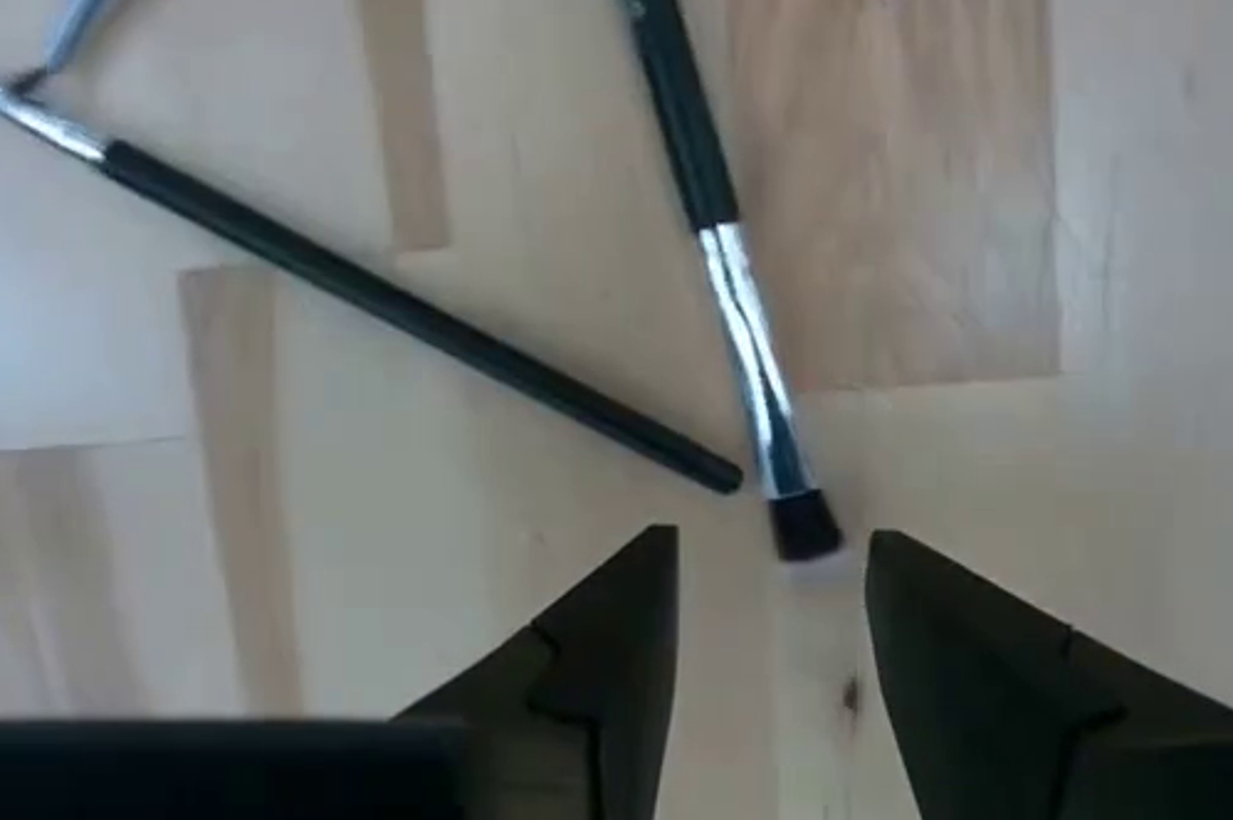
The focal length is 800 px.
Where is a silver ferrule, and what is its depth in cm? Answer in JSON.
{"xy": [784, 468], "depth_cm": 12.2}
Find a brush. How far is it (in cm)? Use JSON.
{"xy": [806, 529], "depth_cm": 12.3}
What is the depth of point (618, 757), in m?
0.067
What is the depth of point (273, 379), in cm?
12.5
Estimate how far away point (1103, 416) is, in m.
0.120
